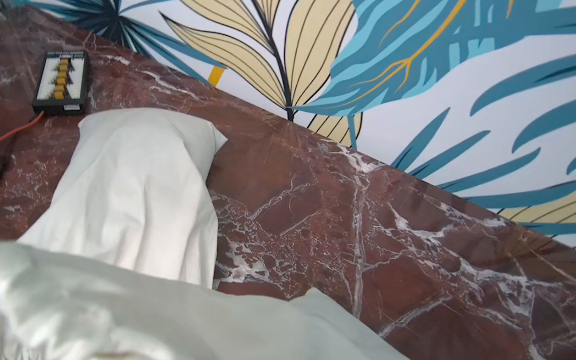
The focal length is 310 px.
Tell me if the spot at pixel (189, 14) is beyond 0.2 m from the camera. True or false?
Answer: True
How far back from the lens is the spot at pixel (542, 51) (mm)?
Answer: 407
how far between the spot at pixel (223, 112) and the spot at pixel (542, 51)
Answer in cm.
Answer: 38.3
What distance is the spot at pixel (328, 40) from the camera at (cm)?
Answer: 45.7
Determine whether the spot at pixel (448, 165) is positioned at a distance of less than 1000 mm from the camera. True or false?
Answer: True
